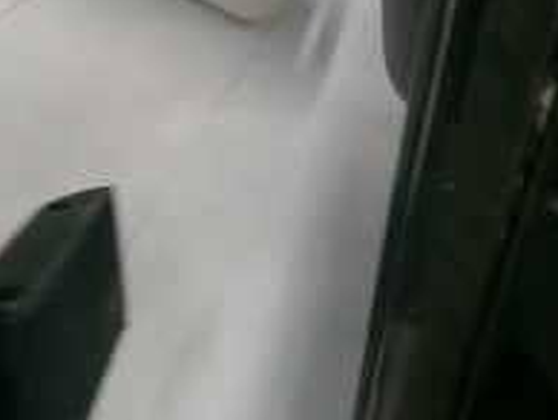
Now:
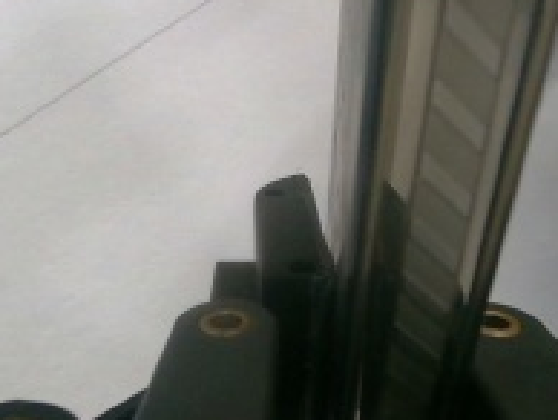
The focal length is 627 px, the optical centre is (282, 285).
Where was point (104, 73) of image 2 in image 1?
out of view
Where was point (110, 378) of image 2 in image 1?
out of view
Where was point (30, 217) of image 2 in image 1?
out of view
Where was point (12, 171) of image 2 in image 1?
out of view
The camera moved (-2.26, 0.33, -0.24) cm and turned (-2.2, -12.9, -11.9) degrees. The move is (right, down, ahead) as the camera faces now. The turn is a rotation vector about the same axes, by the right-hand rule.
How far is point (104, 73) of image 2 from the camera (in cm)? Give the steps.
Match in image 1: out of view, so can't triangulate
Estimated depth ≈ 20.9 cm
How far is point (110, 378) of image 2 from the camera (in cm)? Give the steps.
Match in image 1: out of view, so can't triangulate
Estimated depth ≈ 16.2 cm
